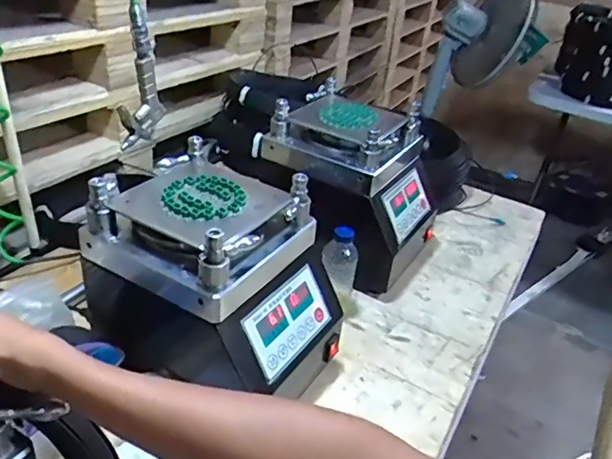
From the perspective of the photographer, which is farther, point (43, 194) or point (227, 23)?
point (227, 23)

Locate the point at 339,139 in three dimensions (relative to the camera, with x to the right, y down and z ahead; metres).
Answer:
(0.058, -0.156, 0.964)

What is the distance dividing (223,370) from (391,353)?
345 mm

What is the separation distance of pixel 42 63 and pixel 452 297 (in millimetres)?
978

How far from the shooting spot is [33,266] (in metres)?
1.000

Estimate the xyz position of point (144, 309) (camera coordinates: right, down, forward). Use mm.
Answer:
(-200, 99, 686)

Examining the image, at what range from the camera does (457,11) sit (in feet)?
8.828

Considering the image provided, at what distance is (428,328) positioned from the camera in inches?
38.18

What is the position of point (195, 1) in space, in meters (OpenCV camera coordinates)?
(-0.304, -0.627, 1.529)

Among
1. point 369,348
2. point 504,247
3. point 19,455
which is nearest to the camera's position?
point 19,455

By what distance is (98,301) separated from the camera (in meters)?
0.734

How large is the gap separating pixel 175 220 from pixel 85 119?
2.527 ft

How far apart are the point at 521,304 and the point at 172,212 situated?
6.702 ft

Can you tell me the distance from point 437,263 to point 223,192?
0.585 metres

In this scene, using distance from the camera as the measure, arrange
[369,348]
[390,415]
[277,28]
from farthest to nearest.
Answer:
[277,28] → [369,348] → [390,415]

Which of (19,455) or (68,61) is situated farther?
(68,61)

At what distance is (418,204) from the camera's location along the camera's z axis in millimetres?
1048

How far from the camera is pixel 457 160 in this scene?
134.6 centimetres

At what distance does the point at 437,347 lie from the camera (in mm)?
939

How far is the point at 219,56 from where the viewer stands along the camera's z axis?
4.781ft

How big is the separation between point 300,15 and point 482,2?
0.846 m

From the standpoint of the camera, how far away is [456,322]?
100.2 cm

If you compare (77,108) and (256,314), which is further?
(77,108)
